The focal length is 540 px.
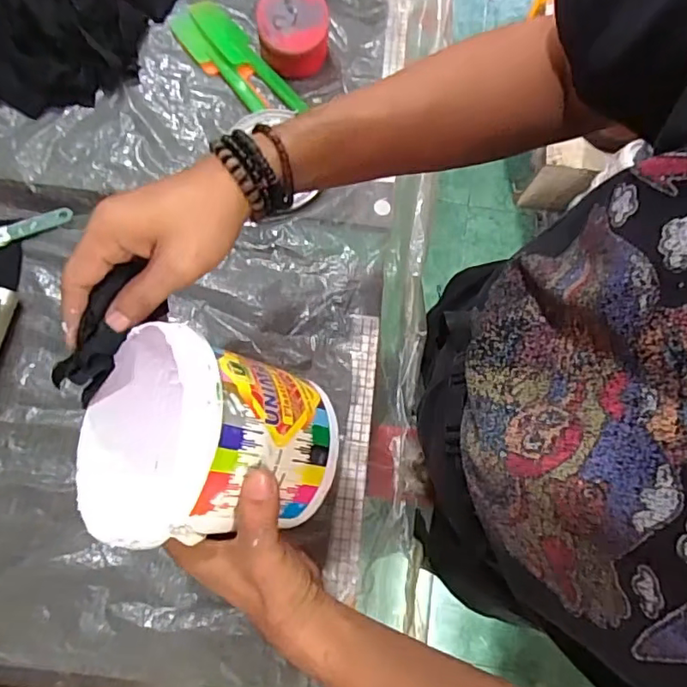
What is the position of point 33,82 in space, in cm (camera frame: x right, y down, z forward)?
(-40.0, -33.7, 65.7)

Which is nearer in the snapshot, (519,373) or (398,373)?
(519,373)

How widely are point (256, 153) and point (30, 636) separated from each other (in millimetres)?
503

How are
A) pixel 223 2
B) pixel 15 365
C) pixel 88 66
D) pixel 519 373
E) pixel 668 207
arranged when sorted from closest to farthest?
pixel 668 207, pixel 519 373, pixel 15 365, pixel 88 66, pixel 223 2

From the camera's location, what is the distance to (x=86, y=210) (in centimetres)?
64.9

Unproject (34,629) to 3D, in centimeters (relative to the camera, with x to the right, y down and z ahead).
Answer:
(-29.5, 27.0, 51.7)

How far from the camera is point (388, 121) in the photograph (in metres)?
0.346

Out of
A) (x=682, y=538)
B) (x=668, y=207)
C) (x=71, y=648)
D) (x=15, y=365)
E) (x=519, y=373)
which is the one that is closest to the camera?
(x=682, y=538)

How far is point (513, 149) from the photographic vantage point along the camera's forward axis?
40.6 centimetres

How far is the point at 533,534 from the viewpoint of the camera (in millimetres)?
293

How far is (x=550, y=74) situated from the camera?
369mm

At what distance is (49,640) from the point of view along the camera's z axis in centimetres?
51.7

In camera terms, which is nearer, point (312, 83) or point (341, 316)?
point (341, 316)

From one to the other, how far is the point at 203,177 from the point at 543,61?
24.3cm

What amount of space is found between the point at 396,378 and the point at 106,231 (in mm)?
409

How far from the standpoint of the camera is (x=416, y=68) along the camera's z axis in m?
0.362

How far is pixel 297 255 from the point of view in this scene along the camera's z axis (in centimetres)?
63.7

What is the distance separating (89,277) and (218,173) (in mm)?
101

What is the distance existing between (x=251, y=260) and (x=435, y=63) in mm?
331

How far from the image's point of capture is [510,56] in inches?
14.27

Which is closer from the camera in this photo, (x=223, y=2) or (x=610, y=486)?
(x=610, y=486)

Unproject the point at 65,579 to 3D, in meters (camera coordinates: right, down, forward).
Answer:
(-0.272, 0.227, 0.527)

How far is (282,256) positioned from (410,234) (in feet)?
0.543
